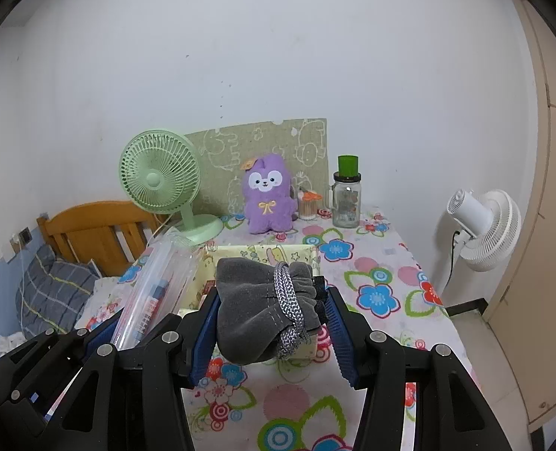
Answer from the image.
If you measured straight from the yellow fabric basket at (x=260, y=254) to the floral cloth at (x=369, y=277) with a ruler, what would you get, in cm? 21.7 cm
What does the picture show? A robot gripper holds a dark, bunched-up item in front of a table with a green fan, a purple plush toy, a jar with a green lid and a pale fabric box, while a white fan stands to the right.
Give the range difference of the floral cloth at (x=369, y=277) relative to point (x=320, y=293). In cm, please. 30.8 cm
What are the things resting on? A table with a floral tablecloth
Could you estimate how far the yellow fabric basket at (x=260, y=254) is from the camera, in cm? 37.7 cm
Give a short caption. Gripper holding a dark item by a table
